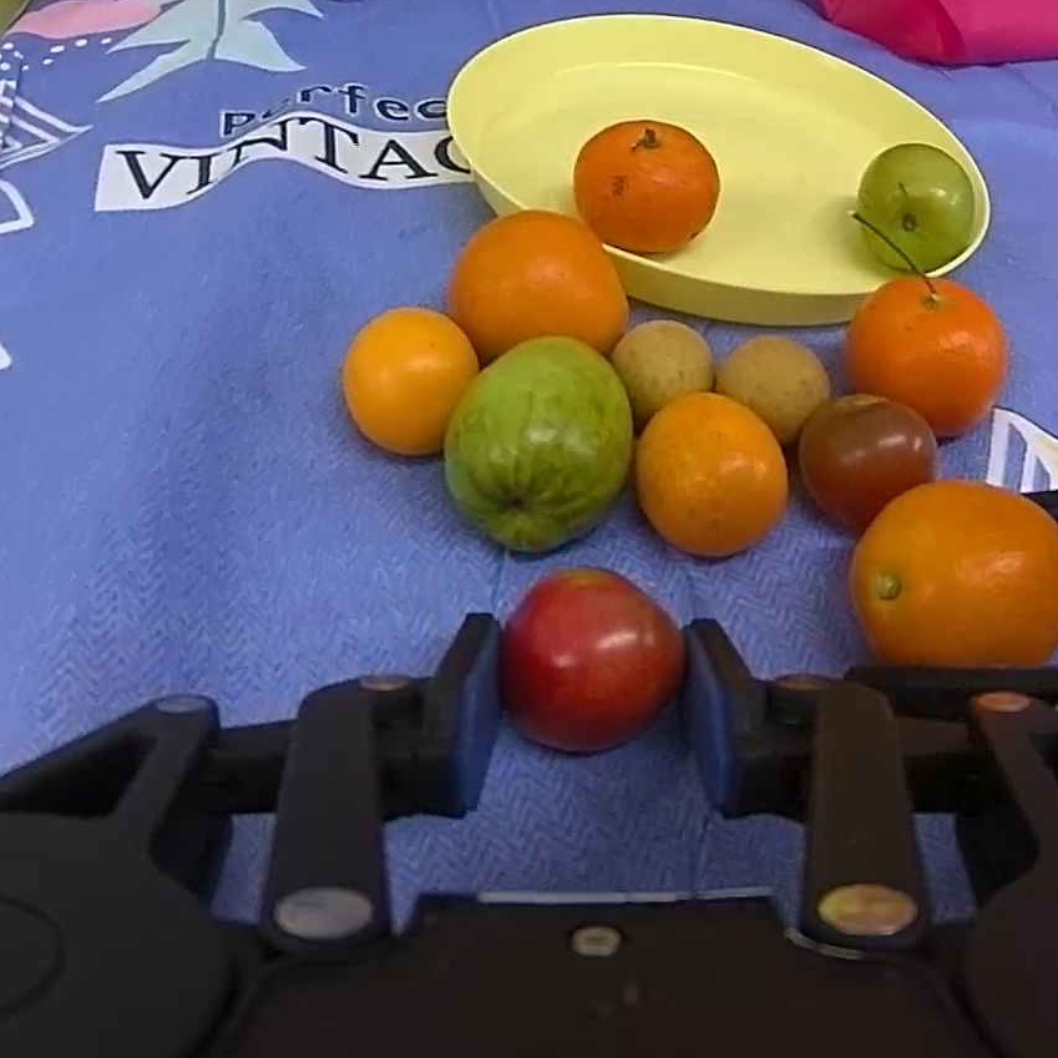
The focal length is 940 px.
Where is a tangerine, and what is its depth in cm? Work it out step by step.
Location: (644, 186)
Edge pixels: (573, 169), (715, 205)
Apparent size = sqrt((715 - 573)^2 + (205 - 169)^2) = 146 px
True size: about 4.3 cm
Distance from the camera = focal length * true size / apparent size = 940 * 4.3 / 146 = 27.7 cm
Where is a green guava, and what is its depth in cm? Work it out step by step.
Location: (540, 443)
Edge pixels: (467, 519), (615, 371)
Apparent size = sqrt((615 - 467)^2 + (519 - 371)^2) = 209 px
True size: about 4.4 cm
Distance from the camera = focal length * true size / apparent size = 940 * 4.4 / 209 = 19.8 cm
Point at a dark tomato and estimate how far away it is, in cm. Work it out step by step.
Location: (867, 459)
Edge pixels: (805, 496), (916, 414)
Apparent size = sqrt((916 - 805)^2 + (496 - 414)^2) = 138 px
True size: about 3.1 cm
Distance from the camera = focal length * true size / apparent size = 940 * 3.1 / 138 = 21.1 cm
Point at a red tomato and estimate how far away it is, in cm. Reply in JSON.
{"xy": [591, 658], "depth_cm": 14.1}
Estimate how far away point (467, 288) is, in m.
0.224
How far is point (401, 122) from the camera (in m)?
0.333
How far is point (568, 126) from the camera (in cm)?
33.1
